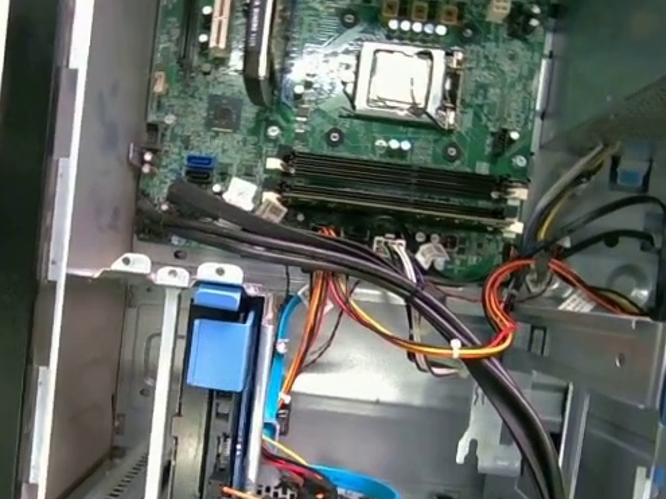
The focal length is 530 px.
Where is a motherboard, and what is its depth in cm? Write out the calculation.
Position in the image: (362, 109)
Endpoints: (151, 88), (532, 134)
Apparent span = √((532 - 151)² + (134 - 88)²) = 384 px
True span ≈ 24.2 cm
Depth = focal length × true span / apparent span = 530 × 24.2 / 384 = 33.4 cm
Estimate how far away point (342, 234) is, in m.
0.329
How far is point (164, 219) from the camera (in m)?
0.289
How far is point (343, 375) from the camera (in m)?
0.360
